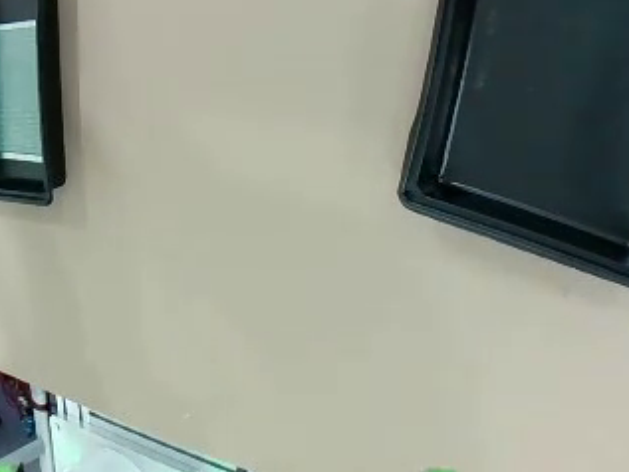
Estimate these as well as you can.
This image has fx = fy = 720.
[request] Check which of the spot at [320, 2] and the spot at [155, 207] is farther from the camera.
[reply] spot at [155, 207]
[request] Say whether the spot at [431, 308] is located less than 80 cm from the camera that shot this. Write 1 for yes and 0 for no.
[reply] 1
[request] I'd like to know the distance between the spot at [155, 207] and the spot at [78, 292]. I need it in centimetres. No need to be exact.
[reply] 12
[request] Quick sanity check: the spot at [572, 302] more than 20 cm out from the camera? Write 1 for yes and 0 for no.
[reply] 1
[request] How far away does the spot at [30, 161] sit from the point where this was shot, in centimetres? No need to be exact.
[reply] 56
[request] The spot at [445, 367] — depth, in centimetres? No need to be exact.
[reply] 42
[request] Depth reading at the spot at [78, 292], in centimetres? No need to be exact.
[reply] 57
